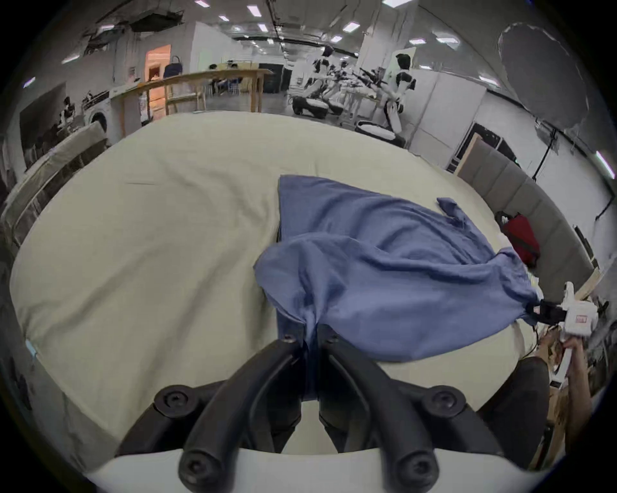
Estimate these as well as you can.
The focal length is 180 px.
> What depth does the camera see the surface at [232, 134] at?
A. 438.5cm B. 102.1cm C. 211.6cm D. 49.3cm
D
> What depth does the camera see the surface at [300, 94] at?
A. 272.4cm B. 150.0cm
A
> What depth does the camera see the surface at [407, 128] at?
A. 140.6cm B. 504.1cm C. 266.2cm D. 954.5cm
C
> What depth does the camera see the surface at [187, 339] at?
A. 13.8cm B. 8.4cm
A
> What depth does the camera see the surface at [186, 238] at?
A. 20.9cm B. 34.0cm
A
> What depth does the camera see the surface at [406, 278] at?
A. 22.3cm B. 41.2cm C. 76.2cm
A
